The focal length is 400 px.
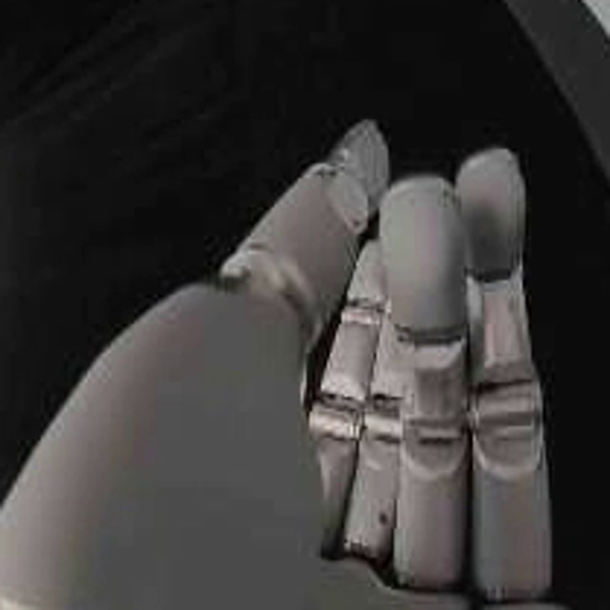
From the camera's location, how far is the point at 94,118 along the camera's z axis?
0.97 metres

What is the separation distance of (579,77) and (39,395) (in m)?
1.07

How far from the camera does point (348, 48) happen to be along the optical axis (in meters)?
0.75

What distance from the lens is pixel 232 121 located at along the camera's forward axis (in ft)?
2.60

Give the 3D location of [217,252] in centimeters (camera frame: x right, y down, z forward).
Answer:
(-16.1, -7.8, 71.6)

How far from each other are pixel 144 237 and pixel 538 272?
0.73 m

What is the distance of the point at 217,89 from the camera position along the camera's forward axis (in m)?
0.83

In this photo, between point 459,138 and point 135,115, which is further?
point 135,115

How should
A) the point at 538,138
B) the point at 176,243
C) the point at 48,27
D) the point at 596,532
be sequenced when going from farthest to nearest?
the point at 48,27 → the point at 176,243 → the point at 538,138 → the point at 596,532

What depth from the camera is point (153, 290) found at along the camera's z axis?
746 mm

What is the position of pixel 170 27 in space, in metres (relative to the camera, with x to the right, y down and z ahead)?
(-0.356, -0.620, 0.956)

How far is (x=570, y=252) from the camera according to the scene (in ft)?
1.70

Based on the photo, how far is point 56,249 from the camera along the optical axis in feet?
2.90

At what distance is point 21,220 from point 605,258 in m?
1.38

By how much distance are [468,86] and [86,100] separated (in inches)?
40.16

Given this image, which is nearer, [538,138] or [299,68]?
[538,138]

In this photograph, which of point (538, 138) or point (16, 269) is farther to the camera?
point (16, 269)

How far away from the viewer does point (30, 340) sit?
0.84m

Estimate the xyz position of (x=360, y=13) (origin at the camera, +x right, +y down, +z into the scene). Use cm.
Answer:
(12.8, -49.9, 76.5)

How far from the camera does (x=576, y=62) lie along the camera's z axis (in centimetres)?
31.1

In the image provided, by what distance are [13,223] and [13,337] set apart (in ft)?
1.05

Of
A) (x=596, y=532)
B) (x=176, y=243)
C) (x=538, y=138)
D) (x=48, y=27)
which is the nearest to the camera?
(x=596, y=532)

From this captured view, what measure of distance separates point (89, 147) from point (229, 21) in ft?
1.51
